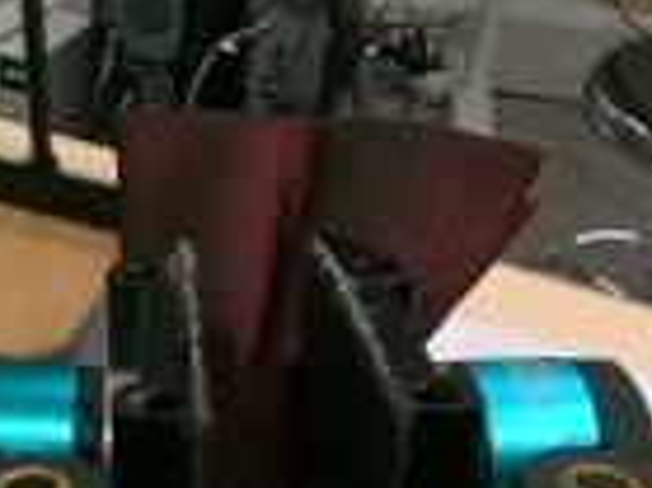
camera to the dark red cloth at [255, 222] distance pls Maybe 13.4 centimetres.
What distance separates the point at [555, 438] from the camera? About 8.3 centimetres.
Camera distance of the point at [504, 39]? Approximately 233.7 centimetres.
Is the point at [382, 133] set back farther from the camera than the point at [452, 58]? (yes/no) No.
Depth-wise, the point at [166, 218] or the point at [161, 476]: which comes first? The point at [161, 476], it seems.
